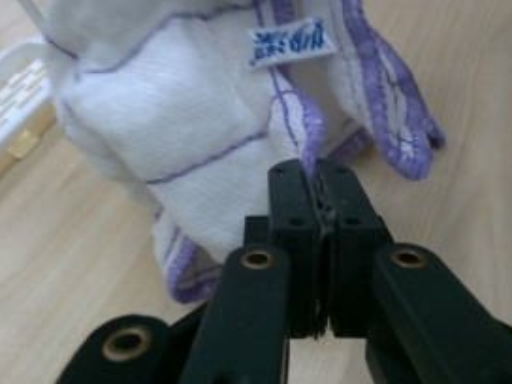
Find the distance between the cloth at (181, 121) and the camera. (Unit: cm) Depth: 13 centimetres.
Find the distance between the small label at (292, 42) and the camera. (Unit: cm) Depth: 13 centimetres.
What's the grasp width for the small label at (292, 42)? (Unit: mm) Just about 12 millimetres.
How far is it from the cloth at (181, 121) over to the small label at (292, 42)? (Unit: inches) That's roughly 2 inches.
